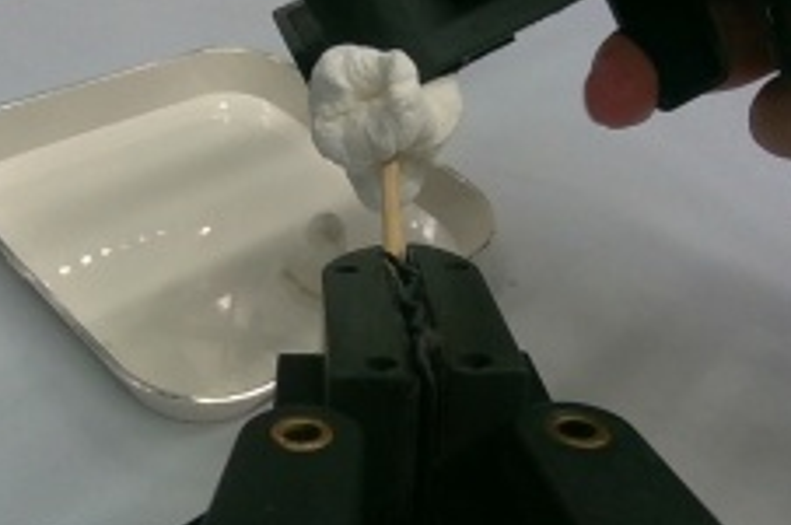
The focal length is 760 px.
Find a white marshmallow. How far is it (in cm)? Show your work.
Pixel: (386, 120)
Edge pixels: (310, 92), (435, 154)
Size in the image = sqrt((435 - 310)^2 + (154 - 92)^2) = 140 px
Real size: about 1.9 cm
Distance from the camera = focal length * real size / size in the image = 760 * 1.9 / 140 = 10.3 cm
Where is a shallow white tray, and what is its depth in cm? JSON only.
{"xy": [159, 201], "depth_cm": 27.1}
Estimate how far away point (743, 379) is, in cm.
25.7
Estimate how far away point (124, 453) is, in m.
0.198
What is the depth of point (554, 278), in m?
0.279
